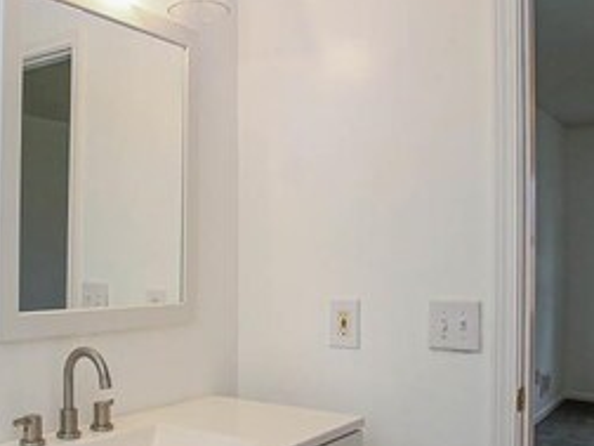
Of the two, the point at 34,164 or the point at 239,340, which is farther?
the point at 239,340

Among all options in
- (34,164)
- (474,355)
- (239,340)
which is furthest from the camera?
(239,340)

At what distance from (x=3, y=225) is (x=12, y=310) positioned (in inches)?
7.2

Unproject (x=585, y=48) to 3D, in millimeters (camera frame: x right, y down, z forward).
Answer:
(1592, -980, 4475)

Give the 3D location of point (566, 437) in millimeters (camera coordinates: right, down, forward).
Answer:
(1873, 1554, 5384)

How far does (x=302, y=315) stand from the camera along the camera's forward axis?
2.07 meters

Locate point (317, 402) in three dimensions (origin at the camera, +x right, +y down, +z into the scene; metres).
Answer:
(0.05, 0.52, 2.03)

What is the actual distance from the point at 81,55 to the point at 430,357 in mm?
1160

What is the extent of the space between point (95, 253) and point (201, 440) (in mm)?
516

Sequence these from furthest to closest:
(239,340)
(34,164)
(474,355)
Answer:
(239,340)
(474,355)
(34,164)

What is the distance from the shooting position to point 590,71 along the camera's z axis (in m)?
4.99

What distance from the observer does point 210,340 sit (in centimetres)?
205

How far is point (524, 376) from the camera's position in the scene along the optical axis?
183 cm

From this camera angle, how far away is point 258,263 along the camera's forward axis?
2152mm

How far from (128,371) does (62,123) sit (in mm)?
646

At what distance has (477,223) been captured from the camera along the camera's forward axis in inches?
72.6

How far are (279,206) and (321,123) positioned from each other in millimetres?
267

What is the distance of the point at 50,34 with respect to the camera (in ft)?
5.06

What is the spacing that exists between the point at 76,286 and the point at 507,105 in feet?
3.68

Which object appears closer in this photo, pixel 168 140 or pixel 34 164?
pixel 34 164

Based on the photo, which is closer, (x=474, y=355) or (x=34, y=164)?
(x=34, y=164)

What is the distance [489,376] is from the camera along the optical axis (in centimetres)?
180

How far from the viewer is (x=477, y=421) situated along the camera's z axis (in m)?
1.82
